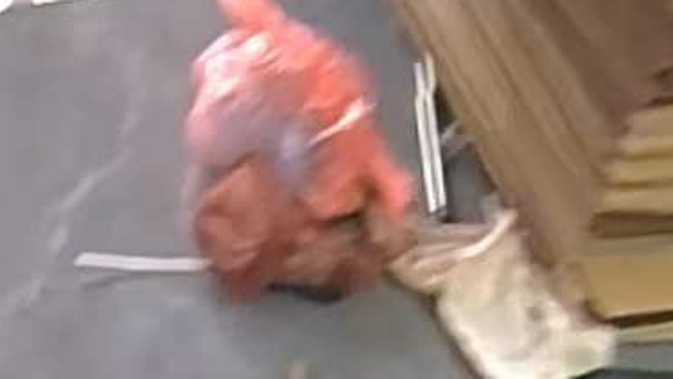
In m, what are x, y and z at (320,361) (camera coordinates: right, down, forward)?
(-0.012, 0.126, 1.056)

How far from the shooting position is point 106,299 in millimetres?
1074

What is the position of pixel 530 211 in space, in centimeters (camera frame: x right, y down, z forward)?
(15.0, 1.7, 114.3)

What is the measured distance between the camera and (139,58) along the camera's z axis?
127.2 cm

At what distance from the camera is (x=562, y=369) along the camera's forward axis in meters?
1.077

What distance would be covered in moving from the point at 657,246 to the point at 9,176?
1.667ft

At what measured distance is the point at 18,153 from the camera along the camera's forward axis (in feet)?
3.872

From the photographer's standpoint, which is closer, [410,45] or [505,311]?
[505,311]

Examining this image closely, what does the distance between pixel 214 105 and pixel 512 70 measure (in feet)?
0.780

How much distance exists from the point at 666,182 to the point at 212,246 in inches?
13.15

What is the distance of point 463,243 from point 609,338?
0.427ft

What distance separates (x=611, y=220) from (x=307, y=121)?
9.29 inches

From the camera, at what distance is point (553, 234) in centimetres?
112.0

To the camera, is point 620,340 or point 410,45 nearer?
point 620,340

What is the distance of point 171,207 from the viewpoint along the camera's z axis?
115.2 cm

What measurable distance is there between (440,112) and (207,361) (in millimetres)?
346

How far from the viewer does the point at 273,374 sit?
3.419 ft

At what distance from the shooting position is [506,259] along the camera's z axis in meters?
1.119

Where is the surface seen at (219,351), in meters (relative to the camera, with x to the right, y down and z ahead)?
(-0.085, 0.118, 1.047)

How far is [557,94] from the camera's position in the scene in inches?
44.13
